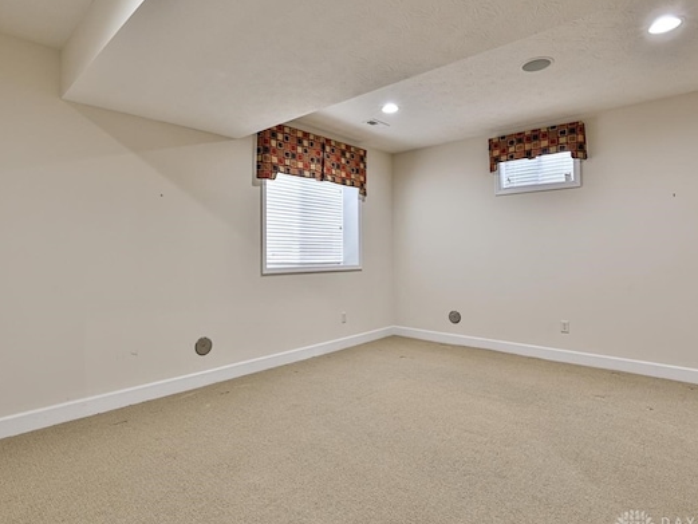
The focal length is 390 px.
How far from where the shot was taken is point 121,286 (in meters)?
2.77

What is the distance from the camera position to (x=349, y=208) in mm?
4800

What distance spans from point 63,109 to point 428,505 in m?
3.11

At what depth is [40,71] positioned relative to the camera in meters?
2.39

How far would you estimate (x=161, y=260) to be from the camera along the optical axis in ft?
9.80

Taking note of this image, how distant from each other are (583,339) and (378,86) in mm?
3187

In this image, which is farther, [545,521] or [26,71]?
[26,71]

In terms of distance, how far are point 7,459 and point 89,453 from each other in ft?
1.33

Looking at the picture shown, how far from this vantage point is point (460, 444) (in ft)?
7.46

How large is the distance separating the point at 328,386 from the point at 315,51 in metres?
2.44

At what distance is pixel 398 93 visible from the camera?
3.20m

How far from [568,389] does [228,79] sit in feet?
11.0

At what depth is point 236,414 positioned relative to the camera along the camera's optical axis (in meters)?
2.65

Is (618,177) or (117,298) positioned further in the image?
(618,177)

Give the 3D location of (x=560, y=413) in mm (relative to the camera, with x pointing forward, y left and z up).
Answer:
(2728, -1431, -1028)

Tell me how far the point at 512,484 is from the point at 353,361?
7.38ft

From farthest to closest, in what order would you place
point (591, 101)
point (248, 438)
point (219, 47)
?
point (591, 101) → point (248, 438) → point (219, 47)

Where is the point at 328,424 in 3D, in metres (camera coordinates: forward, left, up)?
(2.52, 0.13, -1.04)

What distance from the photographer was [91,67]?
6.92 feet

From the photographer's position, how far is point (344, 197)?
4.81m

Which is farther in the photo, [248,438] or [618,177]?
[618,177]

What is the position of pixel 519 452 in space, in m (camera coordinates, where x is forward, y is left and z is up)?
(2.19, -0.93, -1.04)

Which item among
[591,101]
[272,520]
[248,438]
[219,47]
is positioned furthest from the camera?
[591,101]
